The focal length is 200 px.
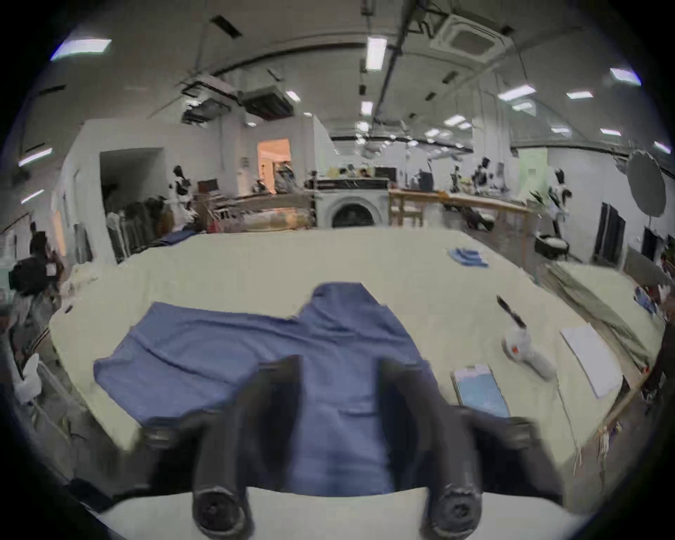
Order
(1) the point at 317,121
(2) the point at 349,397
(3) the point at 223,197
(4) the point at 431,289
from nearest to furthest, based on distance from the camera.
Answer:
(2) the point at 349,397 < (4) the point at 431,289 < (3) the point at 223,197 < (1) the point at 317,121

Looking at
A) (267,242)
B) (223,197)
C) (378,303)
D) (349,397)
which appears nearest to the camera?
(349,397)

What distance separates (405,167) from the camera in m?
7.694

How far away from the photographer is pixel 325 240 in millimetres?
931

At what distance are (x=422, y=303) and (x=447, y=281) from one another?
6.15 inches

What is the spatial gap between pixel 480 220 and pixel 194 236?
471.3 centimetres

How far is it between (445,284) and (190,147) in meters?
6.771

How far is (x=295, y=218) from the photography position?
7.076 ft

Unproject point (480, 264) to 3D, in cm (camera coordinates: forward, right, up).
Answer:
(62.8, 53.9, 2.2)

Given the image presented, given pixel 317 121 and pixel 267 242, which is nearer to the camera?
pixel 267 242

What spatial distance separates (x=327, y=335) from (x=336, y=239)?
63.4 cm

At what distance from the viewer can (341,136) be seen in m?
7.411

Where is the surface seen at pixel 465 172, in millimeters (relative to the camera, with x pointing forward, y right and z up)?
(6069, 4931, 3777)

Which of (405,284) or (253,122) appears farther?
(253,122)

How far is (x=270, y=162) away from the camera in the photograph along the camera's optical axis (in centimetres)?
600.4

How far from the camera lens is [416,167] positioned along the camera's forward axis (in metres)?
7.529

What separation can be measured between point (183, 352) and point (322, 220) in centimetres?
148.9

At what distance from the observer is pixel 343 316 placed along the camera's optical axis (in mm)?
410

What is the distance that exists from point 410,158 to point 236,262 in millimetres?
9016

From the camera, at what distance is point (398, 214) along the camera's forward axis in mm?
1669

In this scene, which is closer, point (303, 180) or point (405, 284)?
point (405, 284)

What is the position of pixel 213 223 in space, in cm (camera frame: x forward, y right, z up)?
(416.8, -298.4, 112.6)

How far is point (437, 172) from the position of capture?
22.832 ft
